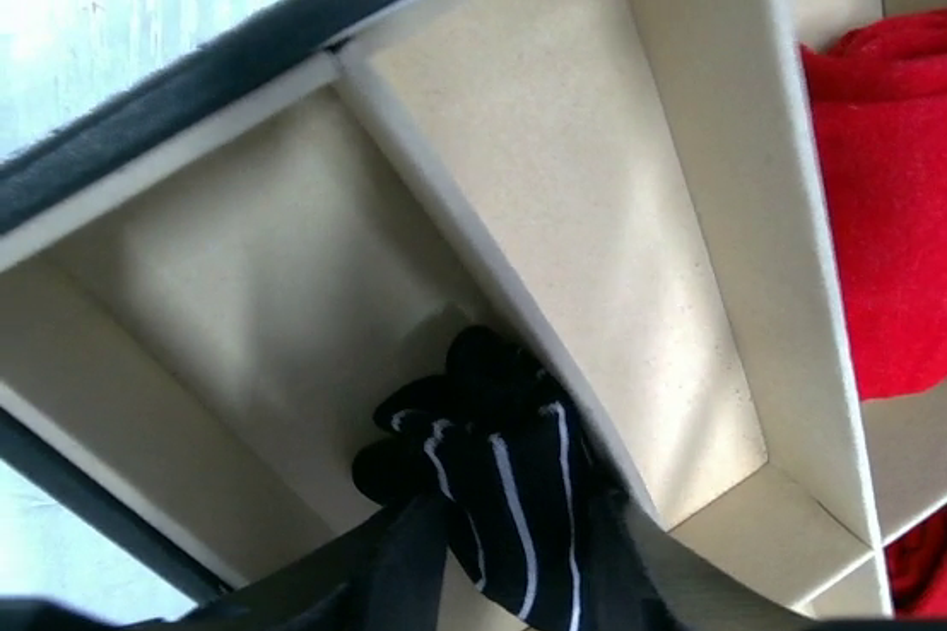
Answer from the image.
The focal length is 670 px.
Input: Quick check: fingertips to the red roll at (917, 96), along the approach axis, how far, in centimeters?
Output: 3.5
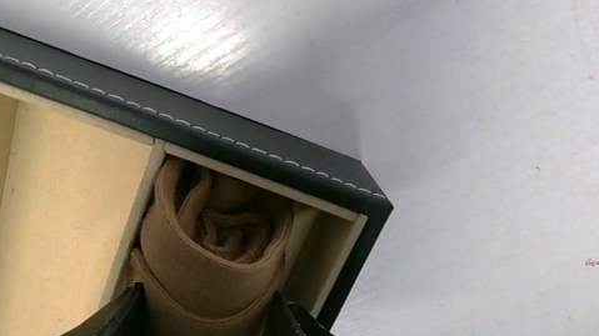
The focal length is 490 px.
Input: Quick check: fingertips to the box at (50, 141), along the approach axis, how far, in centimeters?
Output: 5.7
